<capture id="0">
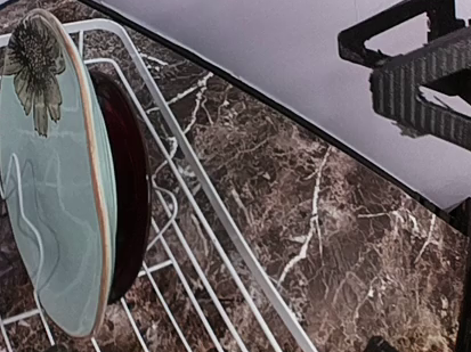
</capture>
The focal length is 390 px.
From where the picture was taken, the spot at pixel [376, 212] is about 43.5 cm away.
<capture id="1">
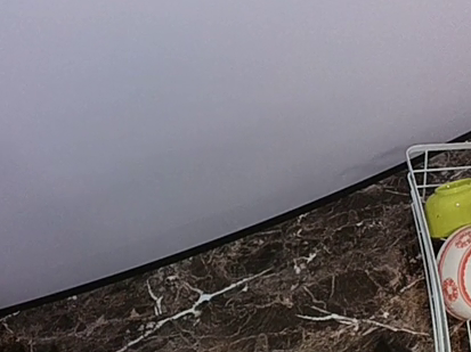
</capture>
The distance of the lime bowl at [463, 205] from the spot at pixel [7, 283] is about 68.2 cm.
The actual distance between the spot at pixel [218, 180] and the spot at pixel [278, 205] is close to 12.5 cm.
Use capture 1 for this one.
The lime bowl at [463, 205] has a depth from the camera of 42.1 cm.
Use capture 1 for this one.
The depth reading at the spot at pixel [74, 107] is 45.2 cm.
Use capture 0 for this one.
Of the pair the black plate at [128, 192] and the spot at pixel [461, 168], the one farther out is the spot at pixel [461, 168].
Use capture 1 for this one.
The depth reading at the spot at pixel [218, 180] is 58.0 cm.
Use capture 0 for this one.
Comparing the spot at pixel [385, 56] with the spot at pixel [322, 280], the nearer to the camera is the spot at pixel [385, 56].
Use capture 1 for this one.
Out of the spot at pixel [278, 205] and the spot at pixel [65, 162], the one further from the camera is the spot at pixel [278, 205].
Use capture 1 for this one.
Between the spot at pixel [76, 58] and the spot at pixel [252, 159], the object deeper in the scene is the spot at pixel [252, 159].
